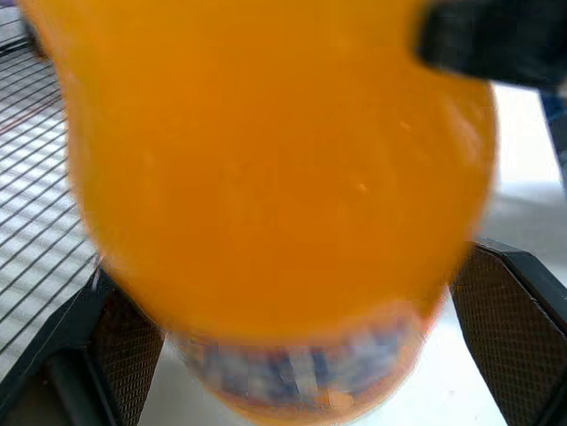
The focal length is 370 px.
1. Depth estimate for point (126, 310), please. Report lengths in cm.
~6.9 cm
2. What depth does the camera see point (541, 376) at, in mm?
~61 mm
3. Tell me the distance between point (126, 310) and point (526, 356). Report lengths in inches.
~2.9 in
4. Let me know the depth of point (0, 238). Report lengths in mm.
~201 mm
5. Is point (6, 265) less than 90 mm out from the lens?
No
